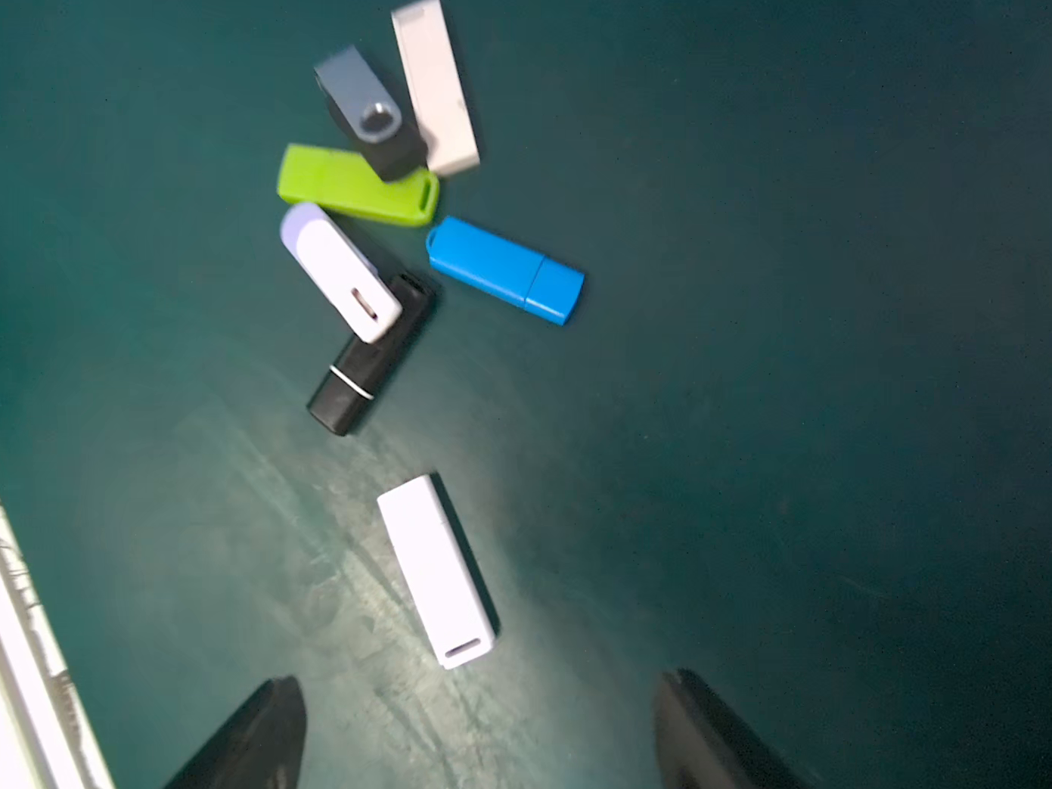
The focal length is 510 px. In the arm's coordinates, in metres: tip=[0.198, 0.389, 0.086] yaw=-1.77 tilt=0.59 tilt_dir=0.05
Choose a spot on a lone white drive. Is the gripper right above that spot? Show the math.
Lone white drive: at (436, 570)
Going straight down, the gripper lands at: (504, 621)
Offset right in the picture ≈ -0.021 m
Offset up in the picture ≈ 0.015 m
Picture right, in the arm's axes = (cos(yaw), sin(yaw)) = (cos(-1.77), sin(-1.77)) = (-0.198, -0.980)
Picture up, in the arm's axes = (-sin(yaw), cos(yaw)) = (0.980, -0.198)
Move = offset right × picture right + offset up × picture up = -0.021 × (-0.198, -0.980) + 0.015 × (0.980, -0.198) = (0.019, 0.018) m
New position = tip + move = (0.198, 0.389) + (0.019, 0.018) = (0.217, 0.407) m
Distance to move = √(0.019² + 0.018²) = 0.026 m
Lined up (within 0.02 m)? 0.026 ≥ 0.02, so no
